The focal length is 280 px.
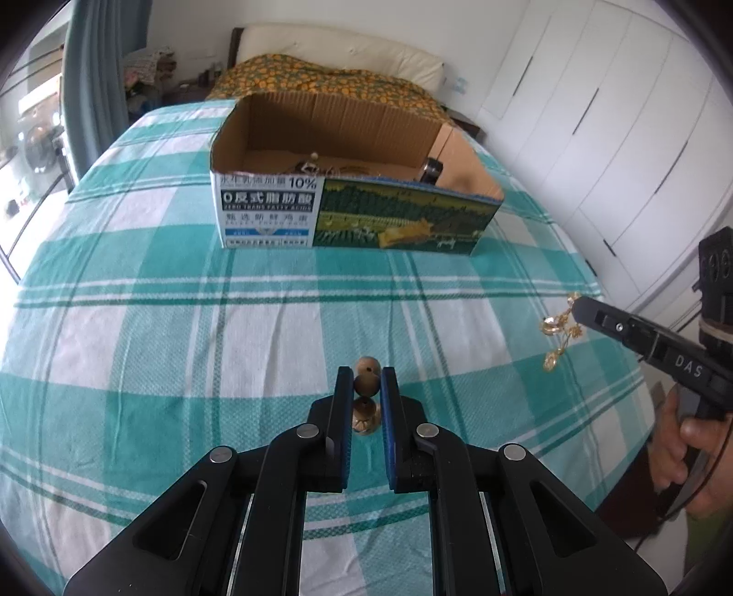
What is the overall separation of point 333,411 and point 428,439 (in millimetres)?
32

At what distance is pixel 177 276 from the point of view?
8.11 inches

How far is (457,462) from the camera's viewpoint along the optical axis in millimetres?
64

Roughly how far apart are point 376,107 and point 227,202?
0.843ft

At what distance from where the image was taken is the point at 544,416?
0.704 feet

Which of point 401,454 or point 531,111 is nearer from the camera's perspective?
point 401,454

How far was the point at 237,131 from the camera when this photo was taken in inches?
10.36

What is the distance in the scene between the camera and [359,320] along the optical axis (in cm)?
22.9

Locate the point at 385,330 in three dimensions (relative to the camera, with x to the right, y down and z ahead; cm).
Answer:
(1.7, 2.2, 22.9)

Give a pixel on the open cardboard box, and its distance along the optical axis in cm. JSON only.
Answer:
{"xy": [347, 215], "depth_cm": 23.7}

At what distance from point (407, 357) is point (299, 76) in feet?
6.654

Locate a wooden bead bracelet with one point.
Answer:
[365, 384]

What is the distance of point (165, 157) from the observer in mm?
303

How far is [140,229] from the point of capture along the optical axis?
22.2cm

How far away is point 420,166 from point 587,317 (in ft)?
1.169

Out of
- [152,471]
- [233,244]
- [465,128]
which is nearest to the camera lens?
[152,471]

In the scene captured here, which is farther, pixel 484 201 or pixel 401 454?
pixel 484 201

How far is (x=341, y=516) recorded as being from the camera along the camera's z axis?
14.0 centimetres

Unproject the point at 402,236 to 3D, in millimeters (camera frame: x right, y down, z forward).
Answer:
(38, -66, 271)
